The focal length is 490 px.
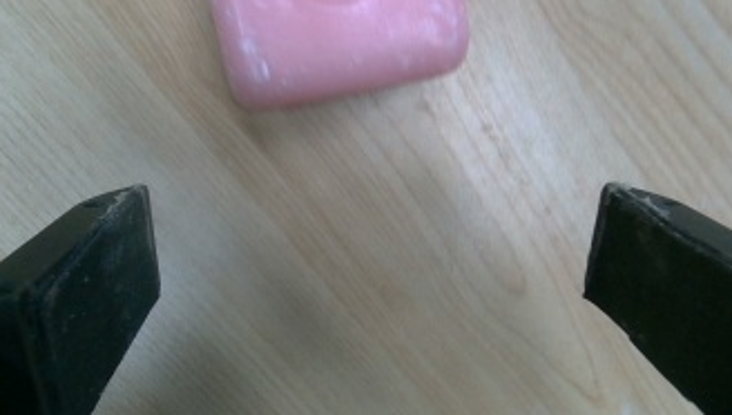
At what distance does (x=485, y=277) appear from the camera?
0.144m

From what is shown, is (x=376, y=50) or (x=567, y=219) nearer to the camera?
(x=376, y=50)

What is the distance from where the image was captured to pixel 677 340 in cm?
7.5

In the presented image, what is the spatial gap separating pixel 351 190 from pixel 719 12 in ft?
0.372

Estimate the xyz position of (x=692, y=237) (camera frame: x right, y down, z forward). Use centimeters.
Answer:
(4.7, 0.4, 7.2)

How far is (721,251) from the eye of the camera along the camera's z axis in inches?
2.69

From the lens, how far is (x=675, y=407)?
6.42 inches

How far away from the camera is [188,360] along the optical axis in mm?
138

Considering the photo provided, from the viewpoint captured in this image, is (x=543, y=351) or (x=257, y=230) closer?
(x=257, y=230)

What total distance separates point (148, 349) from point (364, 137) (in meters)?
0.085

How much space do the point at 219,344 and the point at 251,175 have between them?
0.165ft

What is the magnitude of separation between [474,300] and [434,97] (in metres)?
0.061

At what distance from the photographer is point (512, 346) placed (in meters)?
0.151

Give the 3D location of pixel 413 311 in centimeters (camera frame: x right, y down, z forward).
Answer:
(1.4, 3.0, 14.4)

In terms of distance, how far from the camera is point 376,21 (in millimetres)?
95

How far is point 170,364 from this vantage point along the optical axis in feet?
0.452

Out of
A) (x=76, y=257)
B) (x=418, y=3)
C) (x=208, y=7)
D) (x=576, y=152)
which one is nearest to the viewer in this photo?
(x=76, y=257)

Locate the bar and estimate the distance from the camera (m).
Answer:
[333,3], 0.093 m
